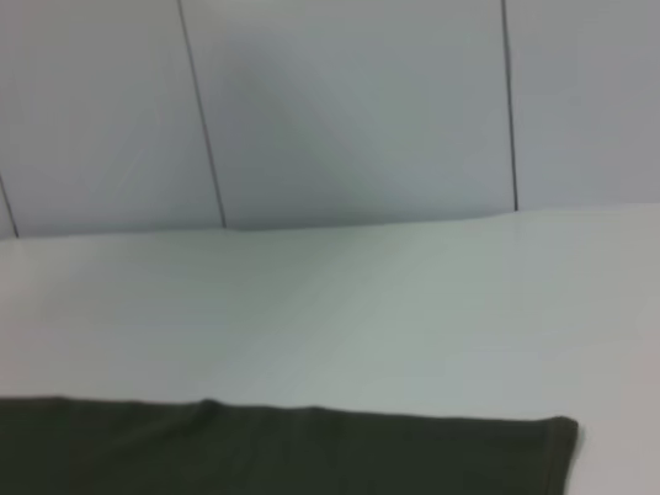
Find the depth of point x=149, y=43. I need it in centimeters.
97.0 cm from the camera.
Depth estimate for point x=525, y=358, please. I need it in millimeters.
Point x=525, y=358 sits about 561 mm away.
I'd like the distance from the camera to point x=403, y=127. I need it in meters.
Around 0.886 m.
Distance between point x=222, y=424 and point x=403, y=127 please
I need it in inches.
Roughly 18.7 in.
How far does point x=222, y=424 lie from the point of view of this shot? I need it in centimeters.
Maybe 53.1 cm.
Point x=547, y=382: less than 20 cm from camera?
no
